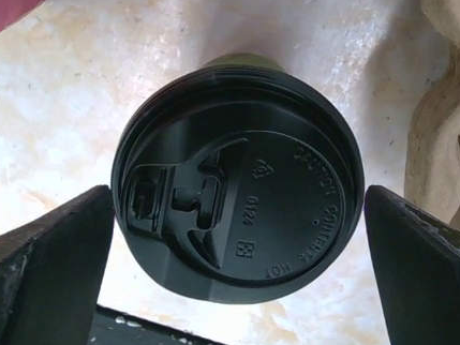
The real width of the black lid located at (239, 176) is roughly 0.079 meters.
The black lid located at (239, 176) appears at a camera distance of 0.141 meters.
